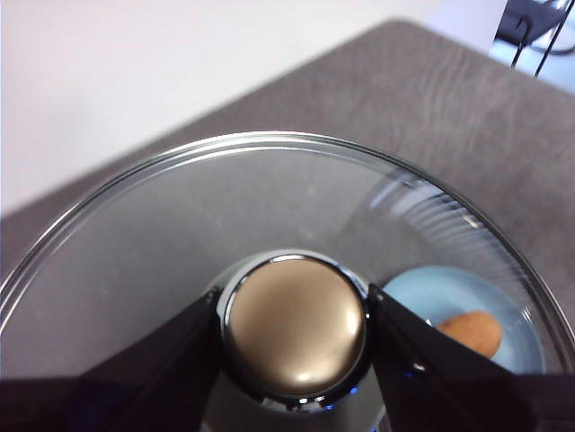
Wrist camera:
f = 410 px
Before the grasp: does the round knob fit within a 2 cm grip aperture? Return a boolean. False
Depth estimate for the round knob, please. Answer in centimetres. Approx. 10.1 cm.
